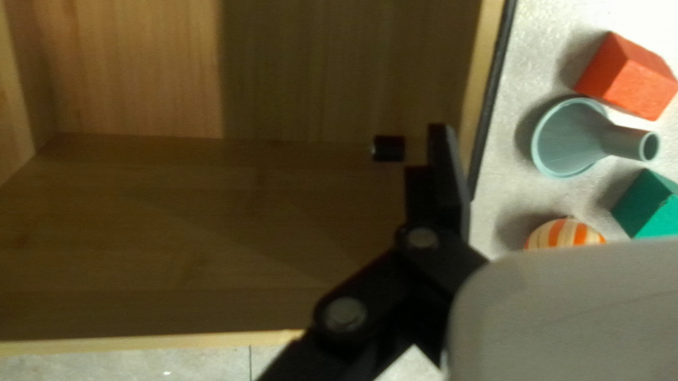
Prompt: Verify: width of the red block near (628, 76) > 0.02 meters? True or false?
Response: True.

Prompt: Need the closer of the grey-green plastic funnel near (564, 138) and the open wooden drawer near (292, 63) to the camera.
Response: The open wooden drawer.

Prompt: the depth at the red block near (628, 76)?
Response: 0.270 meters.

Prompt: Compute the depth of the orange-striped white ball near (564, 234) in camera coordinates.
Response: 0.313 meters.

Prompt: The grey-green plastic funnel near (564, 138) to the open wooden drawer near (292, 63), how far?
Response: 0.165 meters.

